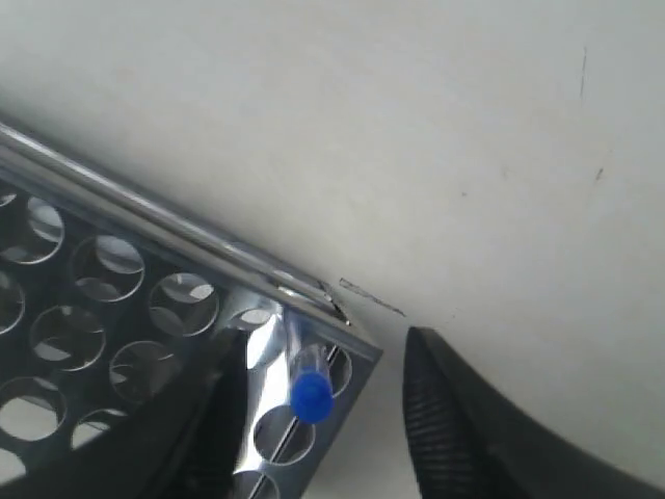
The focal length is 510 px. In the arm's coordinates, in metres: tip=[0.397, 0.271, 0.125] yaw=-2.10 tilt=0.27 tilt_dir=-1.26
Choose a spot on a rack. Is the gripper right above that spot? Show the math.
Rack: at (126, 301)
Where the gripper would land: (295, 291)
Offset right in the picture ≈ -0.055 m
Offset up in the picture ≈ 0.000 m
Picture right, in the arm's axes = (cos(yaw), sin(yaw)) = (cos(-2.10), sin(-2.10)) = (-0.505, -0.863)
Picture up, in the arm's axes = (-sin(yaw), cos(yaw)) = (0.863, -0.505)
Move = offset right × picture right + offset up × picture up = -0.055 × (-0.505, -0.863) + 0.000 × (0.863, -0.505) = (0.028, 0.047) m
Goal = tip + move = (0.397, 0.271) + (0.028, 0.047) = (0.425, 0.318) m
Length of the move = √(0.028² + 0.047²) = 0.055 m
Lined up (within 0.02 m)? 0.055 ≥ 0.02, so no
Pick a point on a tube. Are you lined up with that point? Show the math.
Tube: at (309, 387)
Where the gripper would land: (295, 291)
Offset right in the picture ≈ -0.001 m
Offset up in the picture ≈ -0.018 m
Picture right, in the arm's axes = (cos(yaw), sin(yaw)) = (cos(-2.10), sin(-2.10)) = (-0.505, -0.863)
Picture up, in the arm's axes = (-sin(yaw), cos(yaw)) = (0.863, -0.505)
Move = offset right × picture right + offset up × picture up = -0.001 × (-0.505, -0.863) + (-0.018) × (0.863, -0.505) = (-0.015, 0.010) m
Goal = tip + move = (0.397, 0.271) + (-0.015, 0.010) = (0.382, 0.281) m
Length of the move = √((-0.015)² + 0.010²) = 0.018 m
Lined up (within 0.02 m)? 0.018 < 0.02, so yes
